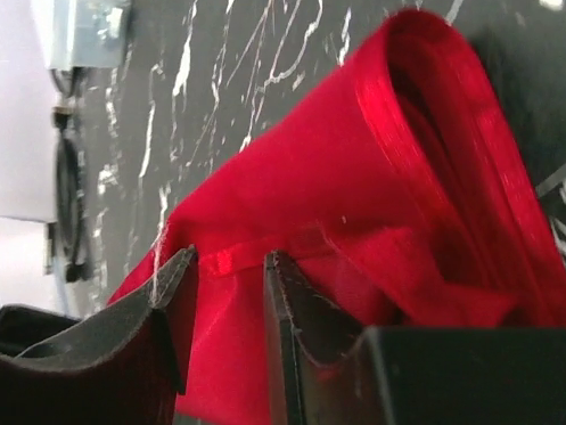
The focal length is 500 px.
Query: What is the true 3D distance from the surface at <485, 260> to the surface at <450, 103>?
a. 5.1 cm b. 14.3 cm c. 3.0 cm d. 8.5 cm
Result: c.
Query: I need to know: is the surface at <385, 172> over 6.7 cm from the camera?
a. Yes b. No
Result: a.
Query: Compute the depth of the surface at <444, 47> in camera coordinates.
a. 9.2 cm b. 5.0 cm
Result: a.
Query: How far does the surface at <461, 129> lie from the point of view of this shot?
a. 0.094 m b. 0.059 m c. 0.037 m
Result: a.
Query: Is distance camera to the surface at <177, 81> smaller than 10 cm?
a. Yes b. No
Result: b.
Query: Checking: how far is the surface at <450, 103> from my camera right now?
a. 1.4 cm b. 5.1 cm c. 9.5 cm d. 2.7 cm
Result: c.
